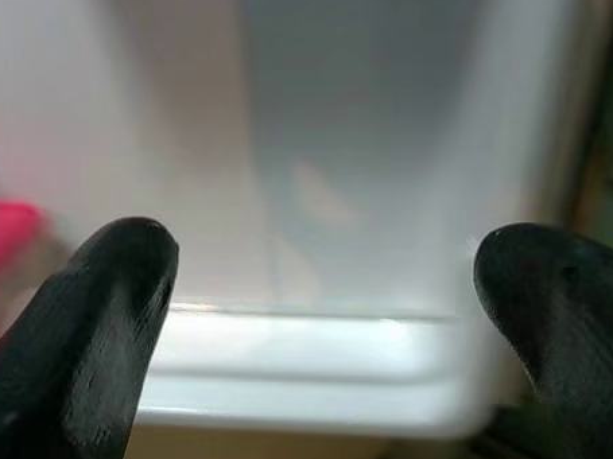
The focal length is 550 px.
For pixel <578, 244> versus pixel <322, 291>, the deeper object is pixel <322, 291>.
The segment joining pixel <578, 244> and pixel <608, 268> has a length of 8 mm.
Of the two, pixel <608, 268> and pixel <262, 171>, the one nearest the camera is pixel <608, 268>.
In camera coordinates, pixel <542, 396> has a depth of 89 mm.
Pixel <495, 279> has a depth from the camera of 99 mm.
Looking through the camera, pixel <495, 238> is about 101 mm away.
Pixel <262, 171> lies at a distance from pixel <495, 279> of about 165 mm.
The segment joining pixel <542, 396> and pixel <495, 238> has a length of 27 mm.
